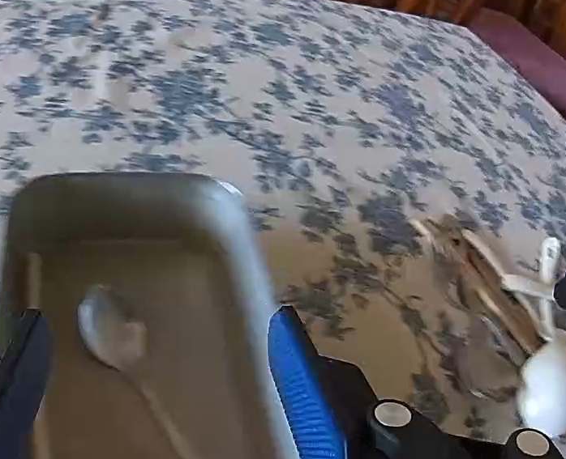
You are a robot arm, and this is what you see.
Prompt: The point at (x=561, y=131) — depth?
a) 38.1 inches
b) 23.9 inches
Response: b) 23.9 inches

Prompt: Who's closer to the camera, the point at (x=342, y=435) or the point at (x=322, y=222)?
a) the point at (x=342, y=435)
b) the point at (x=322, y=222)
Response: a) the point at (x=342, y=435)

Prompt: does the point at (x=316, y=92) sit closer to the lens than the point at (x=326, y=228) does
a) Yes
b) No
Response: b) No

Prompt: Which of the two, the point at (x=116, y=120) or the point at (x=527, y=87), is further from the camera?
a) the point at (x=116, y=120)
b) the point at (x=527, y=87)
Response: b) the point at (x=527, y=87)

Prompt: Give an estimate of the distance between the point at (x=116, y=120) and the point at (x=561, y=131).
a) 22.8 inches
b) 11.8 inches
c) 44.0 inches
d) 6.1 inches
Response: a) 22.8 inches

